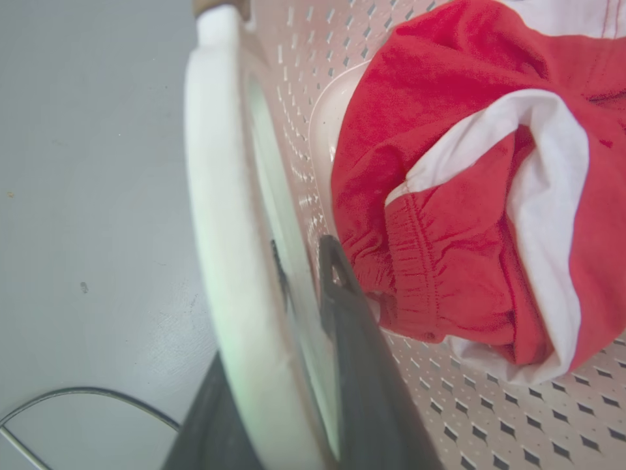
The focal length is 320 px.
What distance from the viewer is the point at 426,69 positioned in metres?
0.191

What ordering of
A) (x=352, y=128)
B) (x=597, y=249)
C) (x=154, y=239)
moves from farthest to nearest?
1. (x=154, y=239)
2. (x=352, y=128)
3. (x=597, y=249)

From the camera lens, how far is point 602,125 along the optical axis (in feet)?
0.538

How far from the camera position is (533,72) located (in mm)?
180

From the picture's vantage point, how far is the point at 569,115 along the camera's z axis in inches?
5.89

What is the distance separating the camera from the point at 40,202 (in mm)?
383

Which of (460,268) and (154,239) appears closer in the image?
(460,268)

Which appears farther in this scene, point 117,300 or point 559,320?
point 117,300

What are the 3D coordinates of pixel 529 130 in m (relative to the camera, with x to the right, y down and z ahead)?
(0.115, -0.056, 0.166)

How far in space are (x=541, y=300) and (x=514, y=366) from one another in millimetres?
58

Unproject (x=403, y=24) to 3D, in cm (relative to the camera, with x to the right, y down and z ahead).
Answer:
(5.9, -13.8, 20.2)

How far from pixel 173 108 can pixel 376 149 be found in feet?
0.985

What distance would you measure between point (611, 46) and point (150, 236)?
39.1 centimetres

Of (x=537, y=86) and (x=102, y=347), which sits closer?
(x=537, y=86)

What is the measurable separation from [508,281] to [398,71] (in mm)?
145

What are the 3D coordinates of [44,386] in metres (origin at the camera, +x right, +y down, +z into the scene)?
(-0.271, 0.153, 0.313)

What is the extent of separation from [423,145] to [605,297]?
129 millimetres

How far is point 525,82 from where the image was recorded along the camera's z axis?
0.561 feet

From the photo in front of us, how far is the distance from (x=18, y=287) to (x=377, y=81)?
0.419m

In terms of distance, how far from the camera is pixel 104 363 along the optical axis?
12.94 inches

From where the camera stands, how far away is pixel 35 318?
12.90 inches

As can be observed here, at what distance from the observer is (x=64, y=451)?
12.36 inches

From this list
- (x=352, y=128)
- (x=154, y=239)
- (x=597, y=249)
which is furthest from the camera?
(x=154, y=239)
